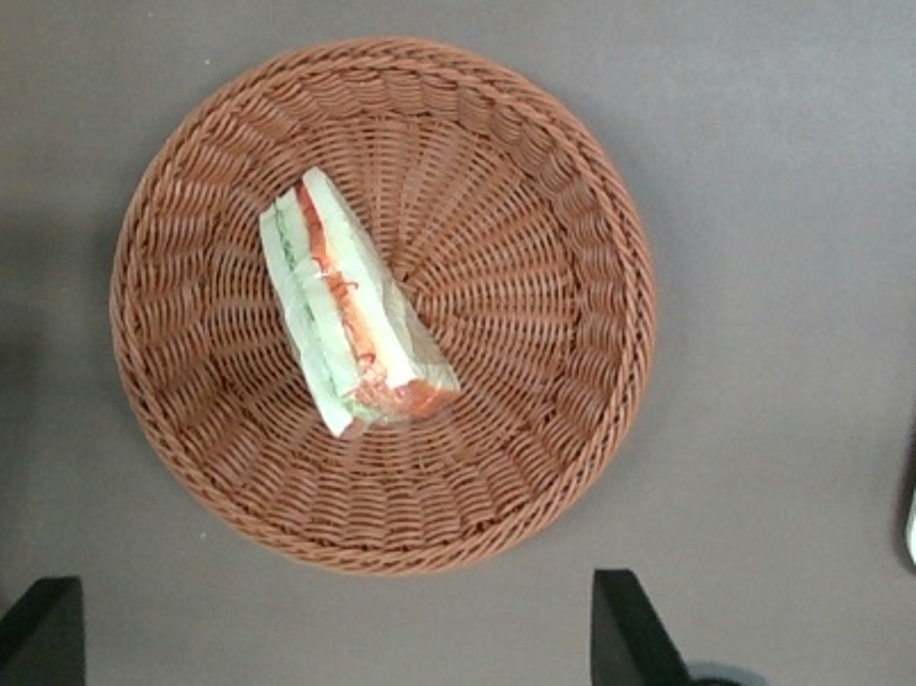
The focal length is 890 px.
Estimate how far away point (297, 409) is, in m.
0.523
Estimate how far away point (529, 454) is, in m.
0.506
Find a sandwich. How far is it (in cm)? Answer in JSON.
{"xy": [349, 308], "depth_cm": 42.6}
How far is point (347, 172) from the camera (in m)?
0.505
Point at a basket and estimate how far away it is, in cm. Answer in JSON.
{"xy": [516, 438], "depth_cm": 51.7}
